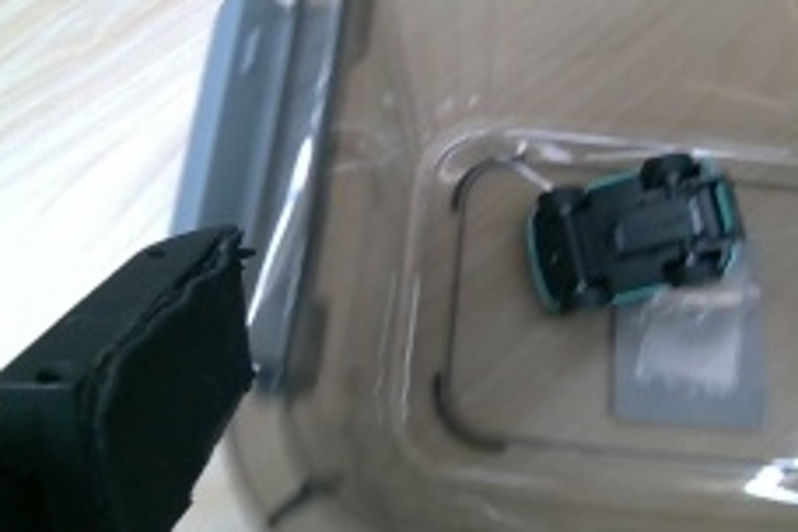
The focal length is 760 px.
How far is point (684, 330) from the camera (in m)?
0.261
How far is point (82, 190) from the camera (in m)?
0.271
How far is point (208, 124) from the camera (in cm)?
16.3
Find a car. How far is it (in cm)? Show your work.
Pixel: (631, 236)
Opposite edges: (529, 263), (738, 203)
Span in the image = sqrt((738 - 529)**2 + (263 - 203)**2) = 217 px
True span ~ 6.9 cm
Depth = focal length * true span / span in the image = 760 * 6.9 / 217 = 24.2 cm
